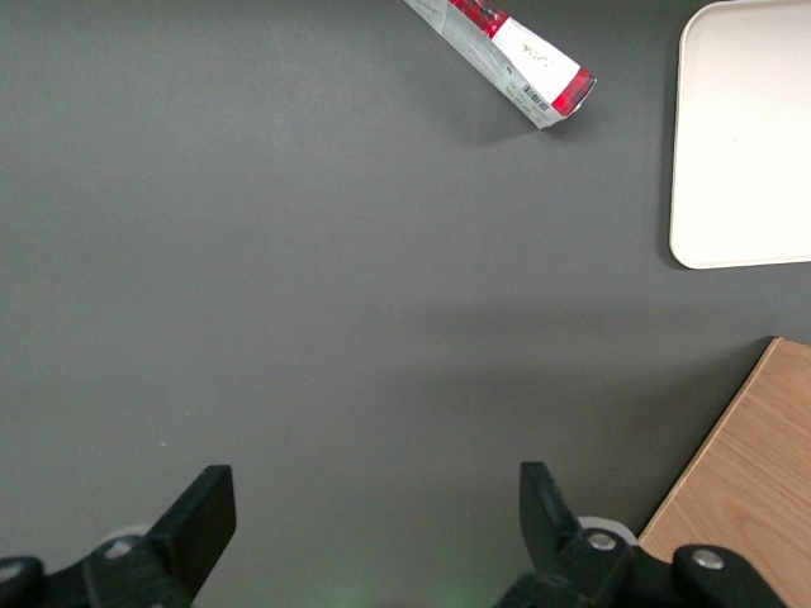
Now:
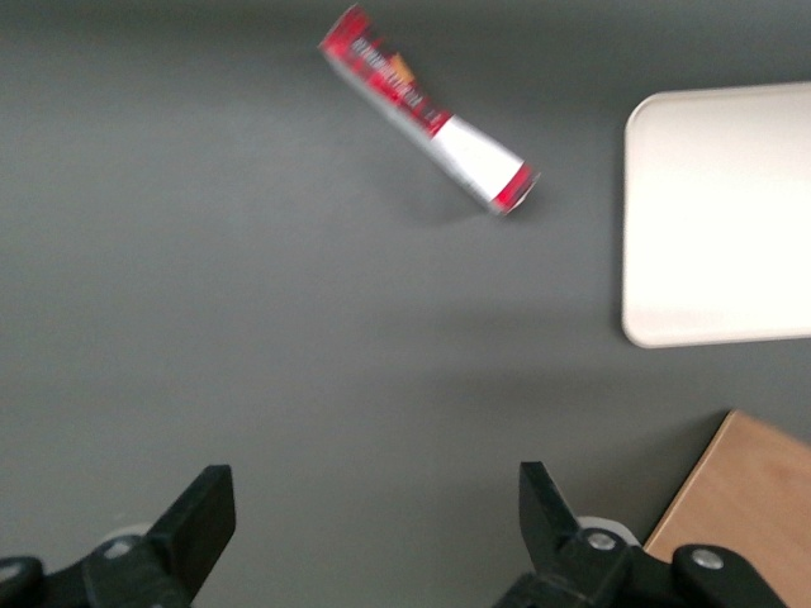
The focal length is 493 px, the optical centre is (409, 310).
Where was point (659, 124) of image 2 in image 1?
[716, 34]
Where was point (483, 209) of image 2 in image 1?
[532, 125]
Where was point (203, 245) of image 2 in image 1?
[246, 166]
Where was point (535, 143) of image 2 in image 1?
[585, 58]
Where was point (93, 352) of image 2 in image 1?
[136, 277]
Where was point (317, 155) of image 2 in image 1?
[362, 71]
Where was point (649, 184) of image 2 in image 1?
[702, 100]
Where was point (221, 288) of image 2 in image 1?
[264, 210]
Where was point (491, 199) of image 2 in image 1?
[548, 105]
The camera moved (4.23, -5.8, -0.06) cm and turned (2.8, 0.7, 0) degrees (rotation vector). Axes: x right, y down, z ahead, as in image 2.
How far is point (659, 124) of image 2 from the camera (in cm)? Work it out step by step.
Match in image 1: (716, 34)
Lens distortion: small
With the camera's turn undone = (716, 34) rotated by (-2.8, -0.7, 0) degrees = (700, 67)
Parallax in y = 67 - 124 = -57 px
Pixels from centre = 67 - 310 = -243 px
Depth = (focal length * move down - pixels from centre * move ahead) / parallax = (493 * (-5.8) - (-243) * (-0.06)) / (-57) = (-2859.4 - 14.58) / (-57) = -2873.98 / (-57) = 50.4 cm
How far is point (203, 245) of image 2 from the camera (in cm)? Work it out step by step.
Match in image 1: (246, 166)
Lens distortion: small
With the camera's turn undone = (246, 166) rotated by (-2.8, -0.7, 0) degrees = (241, 191)
Parallax in y = 191 - 245 = -54 px
Pixels from centre = 191 - 310 = -119 px
Depth = (focal length * move down - pixels from centre * move ahead) / parallax = (493 * (-5.8) - (-119) * (-0.06)) / (-54) = (-2859.4 - 7.14) / (-54) = -2866.54 / (-54) = 53.1 cm
